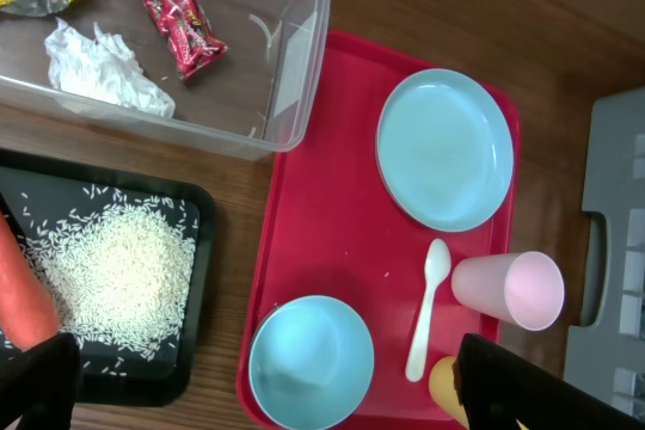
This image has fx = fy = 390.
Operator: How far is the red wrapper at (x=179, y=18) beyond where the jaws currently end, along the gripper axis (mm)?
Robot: 322
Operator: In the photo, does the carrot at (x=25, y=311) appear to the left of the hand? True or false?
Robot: True
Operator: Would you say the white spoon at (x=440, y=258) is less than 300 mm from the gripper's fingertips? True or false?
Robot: False
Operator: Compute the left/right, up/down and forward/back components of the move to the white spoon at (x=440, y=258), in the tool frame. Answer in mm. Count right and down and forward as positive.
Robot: [190, 163, 301]
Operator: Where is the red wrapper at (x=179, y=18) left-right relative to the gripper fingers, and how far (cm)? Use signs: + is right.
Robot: -8.4
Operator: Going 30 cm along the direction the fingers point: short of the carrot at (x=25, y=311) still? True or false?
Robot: False
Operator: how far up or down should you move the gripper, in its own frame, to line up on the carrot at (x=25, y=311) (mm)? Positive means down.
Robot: 121
